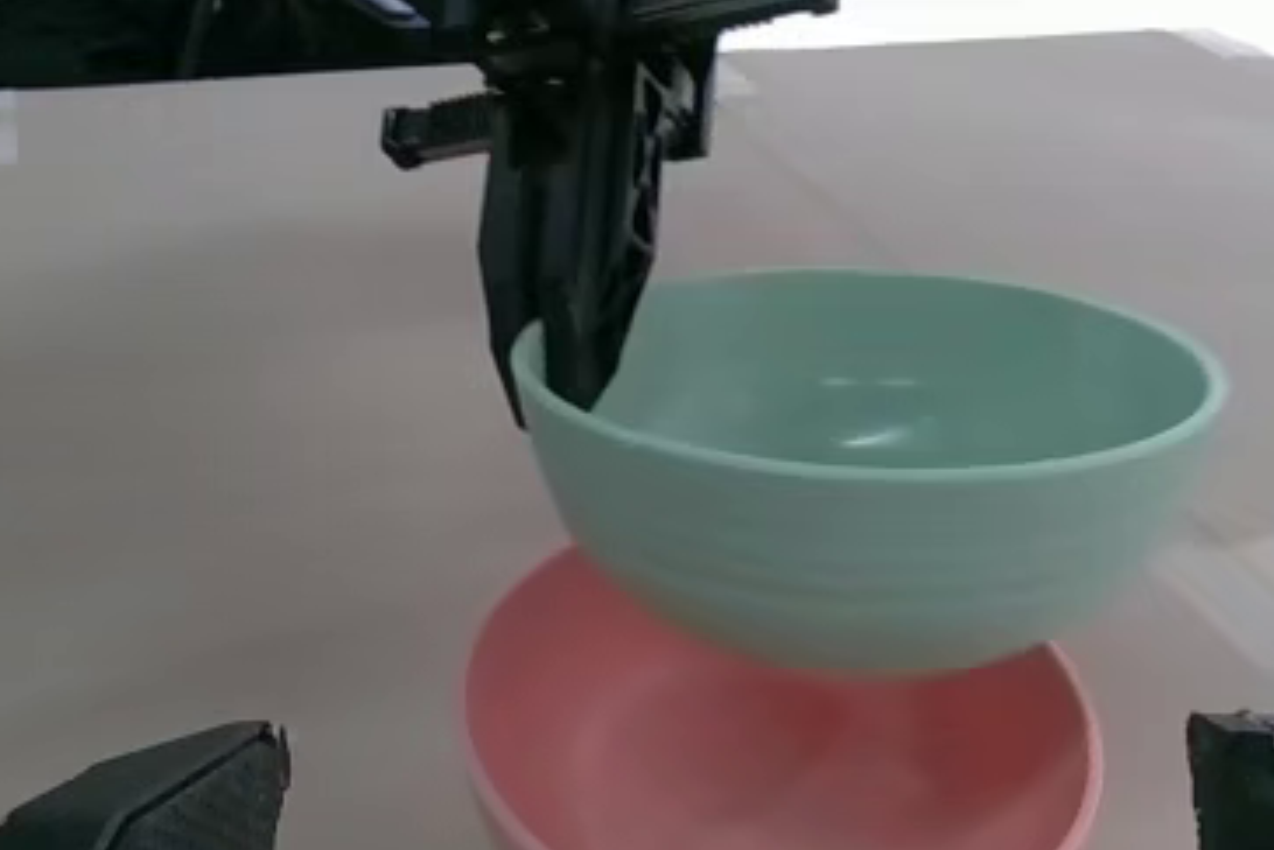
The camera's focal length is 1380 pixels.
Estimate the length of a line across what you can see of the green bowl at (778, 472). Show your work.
True size ≈ 11.8 cm
Opposite edges: (544, 472), (1191, 472)
Apparent size = 1191 - 544 = 647 px
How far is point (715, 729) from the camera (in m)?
0.334
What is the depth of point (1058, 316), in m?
0.306
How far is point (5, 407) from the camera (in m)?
0.454
